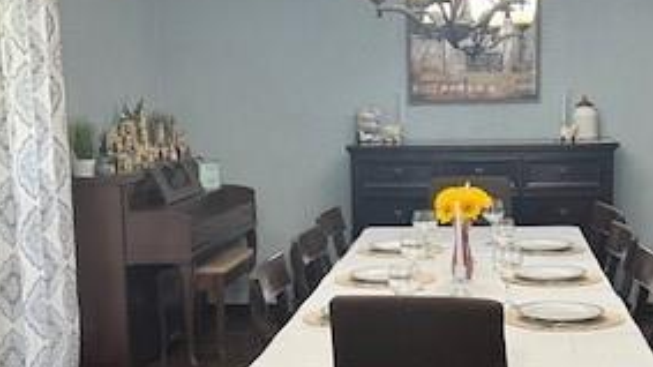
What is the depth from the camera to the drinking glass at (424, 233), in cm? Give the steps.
Edge pixels: (425, 209), (425, 257)
Physical span across the line of sight ≈ 19.9 cm
Span in the image = 257 - 209 = 48 px
Focal length ≈ 1080 px
Distance from the camera = focal length · physical span / span in the image = 1080 · 19.9 / 48 = 447.8 cm
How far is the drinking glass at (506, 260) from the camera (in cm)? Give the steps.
Edge pixels: (503, 236), (511, 283)
Physical span across the line of sight ≈ 17.2 cm
Span in the image = √((511 - 503)² + (283 - 236)²) = 48 px
Distance from the camera = focal length · physical span / span in the image = 1080 · 17.2 / 48 = 387.0 cm
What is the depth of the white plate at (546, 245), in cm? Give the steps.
Edge pixels: (518, 245), (573, 245)
Physical span across the line of sight ≈ 22.7 cm
Span in the image = 573 - 518 = 55 px
Distance from the camera = focal length · physical span / span in the image = 1080 · 22.7 / 55 = 445.7 cm
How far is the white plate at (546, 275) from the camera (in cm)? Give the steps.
Edge pixels: (514, 273), (587, 273)
Physical span across the line of sight ≈ 25.4 cm
Span in the image = 587 - 514 = 73 px
Distance from the camera = focal length · physical span / span in the image = 1080 · 25.4 / 73 = 375.8 cm
